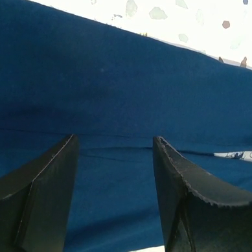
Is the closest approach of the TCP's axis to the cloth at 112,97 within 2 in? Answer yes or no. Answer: Yes
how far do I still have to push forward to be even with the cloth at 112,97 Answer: 0.051 m
